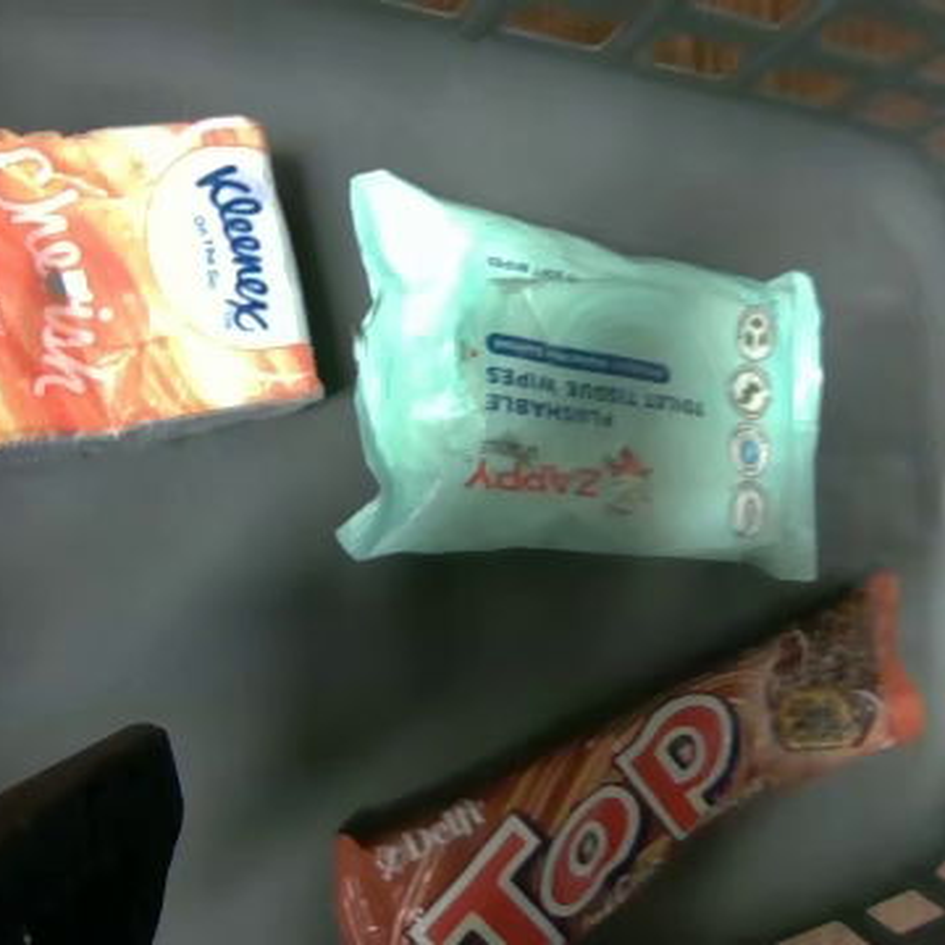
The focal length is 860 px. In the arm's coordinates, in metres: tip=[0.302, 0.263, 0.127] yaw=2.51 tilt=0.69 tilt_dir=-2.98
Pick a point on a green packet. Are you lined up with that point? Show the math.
Green packet: at (589, 395)
Spot straight below the gripper: (324, 629)
Gap right in the image: about 0.055 m
Gap up in the image: about 0.054 m
Image right, in the arm's axes = (cos(yaw), sin(yaw)) = (cos(2.51), sin(2.51)) = (-0.807, 0.590)
Image up, in the arm's axes = (-sin(yaw), cos(yaw)) = (-0.590, -0.807)
Move = gap right * image right + gap up * image up = 0.055 * (-0.807, 0.590) + 0.054 * (-0.590, -0.807) = (-0.076, -0.011) m
New position = tip + move = (0.302, 0.263) + (-0.076, -0.011) = (0.226, 0.252) m
Distance to move = sqrt((-0.076)^2 + (-0.011)^2) = 0.077 m
Lined up (within 0.02 m)? 0.077 >= 0.02, so no
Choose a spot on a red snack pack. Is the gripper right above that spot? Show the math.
Red snack pack: at (507, 867)
Spot straight below the gripper: (324, 629)
Gap right in the image: about 0.036 m
Gap up in the image: about -0.053 m
Image right, in the arm's axes = (cos(yaw), sin(yaw)) = (cos(2.51), sin(2.51)) = (-0.807, 0.590)
Image up, in the arm's axes = (-sin(yaw), cos(yaw)) = (-0.590, -0.807)
Move = gap right * image right + gap up * image up = 0.036 * (-0.807, 0.590) + (-0.053) * (-0.590, -0.807) = (0.002, 0.064) m
New position = tip + move = (0.302, 0.263) + (0.002, 0.064) = (0.304, 0.327) m
Distance to move = sqrt(0.002^2 + 0.064^2) = 0.064 m
Lined up (within 0.02 m)? 0.064 >= 0.02, so no
